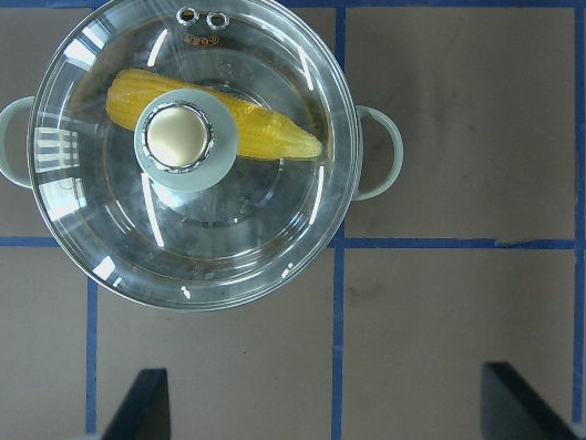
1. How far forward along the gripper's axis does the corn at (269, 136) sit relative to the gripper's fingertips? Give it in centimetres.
It's 26.7cm.
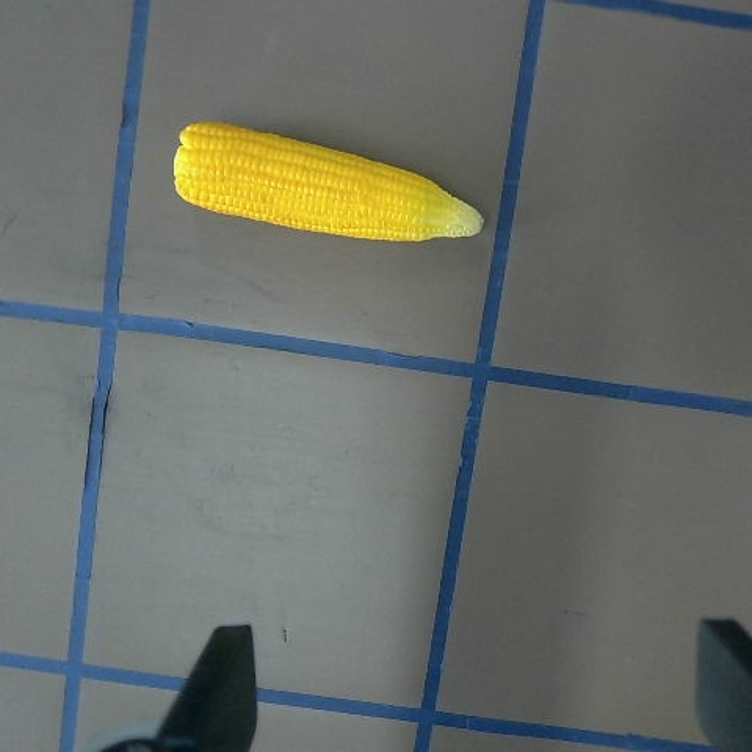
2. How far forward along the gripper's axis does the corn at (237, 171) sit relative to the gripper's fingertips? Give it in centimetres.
It's 27.1cm.
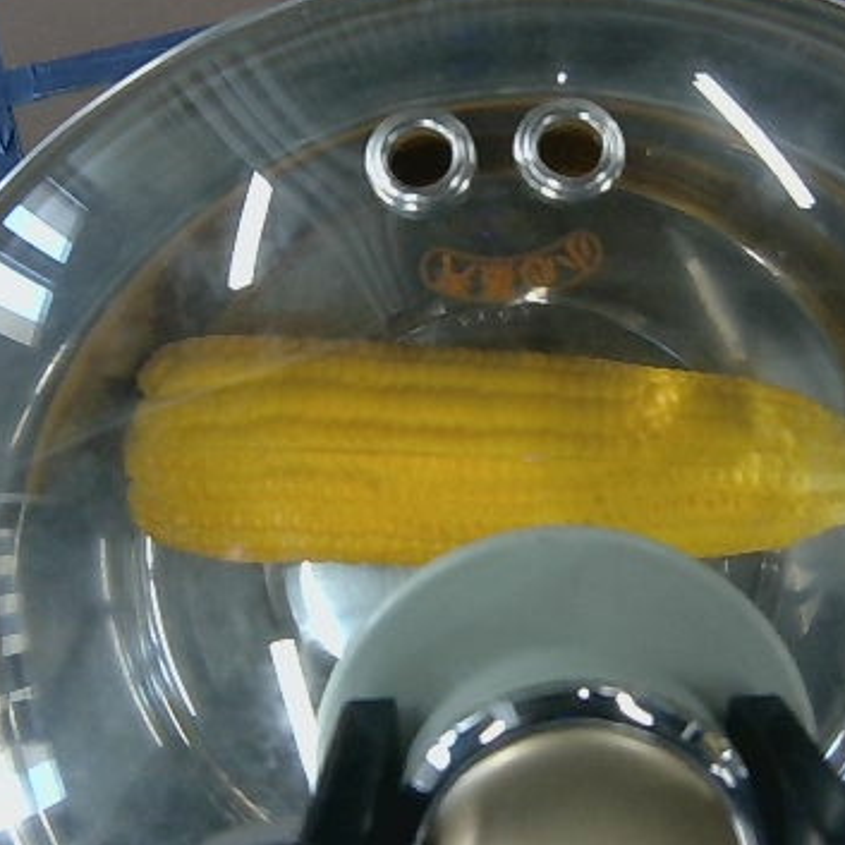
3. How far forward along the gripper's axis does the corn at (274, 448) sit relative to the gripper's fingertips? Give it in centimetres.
It's 7.4cm.
